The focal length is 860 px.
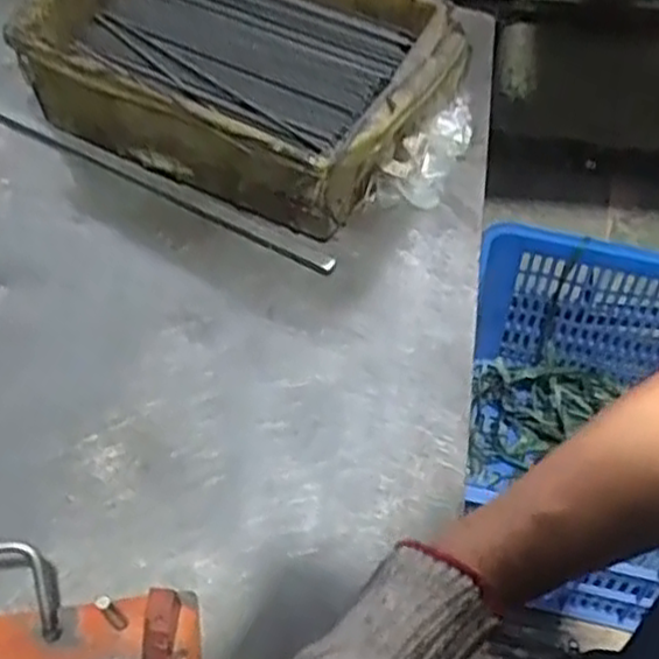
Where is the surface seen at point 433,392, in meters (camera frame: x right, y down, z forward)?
(0.062, 0.038, 0.506)

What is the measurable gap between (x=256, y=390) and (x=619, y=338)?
86.7cm

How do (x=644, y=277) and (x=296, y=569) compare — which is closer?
(x=296, y=569)

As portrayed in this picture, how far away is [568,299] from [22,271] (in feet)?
2.686

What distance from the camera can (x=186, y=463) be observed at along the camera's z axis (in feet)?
1.574

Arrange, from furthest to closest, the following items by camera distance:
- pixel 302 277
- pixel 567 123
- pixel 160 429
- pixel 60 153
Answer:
pixel 567 123 → pixel 60 153 → pixel 302 277 → pixel 160 429

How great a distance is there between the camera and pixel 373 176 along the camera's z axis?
577mm

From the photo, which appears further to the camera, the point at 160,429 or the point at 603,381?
the point at 603,381

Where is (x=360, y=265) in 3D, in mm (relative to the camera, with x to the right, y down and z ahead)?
(21, -41, 561)

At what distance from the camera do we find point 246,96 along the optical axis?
56.7cm

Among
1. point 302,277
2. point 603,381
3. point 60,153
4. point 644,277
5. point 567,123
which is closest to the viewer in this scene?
point 302,277

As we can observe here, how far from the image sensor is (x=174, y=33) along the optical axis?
0.596m

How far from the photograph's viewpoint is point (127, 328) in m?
0.534

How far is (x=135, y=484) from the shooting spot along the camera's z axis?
47.4cm

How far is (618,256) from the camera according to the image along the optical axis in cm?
107.6

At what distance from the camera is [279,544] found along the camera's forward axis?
454mm

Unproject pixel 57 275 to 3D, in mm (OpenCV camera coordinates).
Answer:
(-168, -32, 557)

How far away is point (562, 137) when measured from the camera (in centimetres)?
150.5

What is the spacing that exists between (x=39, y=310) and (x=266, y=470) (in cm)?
17.8

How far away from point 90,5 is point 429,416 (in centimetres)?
37.0

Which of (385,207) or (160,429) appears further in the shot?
(385,207)

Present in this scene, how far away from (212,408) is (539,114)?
1.166 metres

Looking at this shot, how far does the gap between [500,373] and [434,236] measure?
742mm
